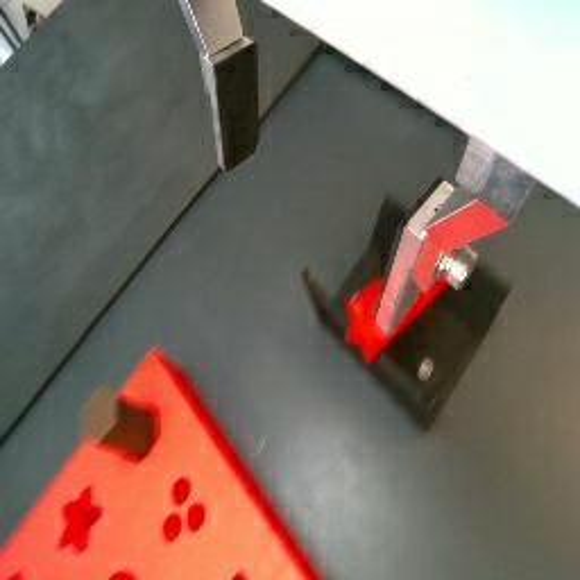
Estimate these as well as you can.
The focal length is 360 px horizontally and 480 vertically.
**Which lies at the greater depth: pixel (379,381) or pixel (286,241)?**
pixel (286,241)

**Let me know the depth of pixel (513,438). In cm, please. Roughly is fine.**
about 27cm

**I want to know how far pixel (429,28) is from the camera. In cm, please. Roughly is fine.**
about 7cm

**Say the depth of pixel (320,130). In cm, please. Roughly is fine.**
about 43cm

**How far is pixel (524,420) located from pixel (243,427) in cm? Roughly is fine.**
about 23cm

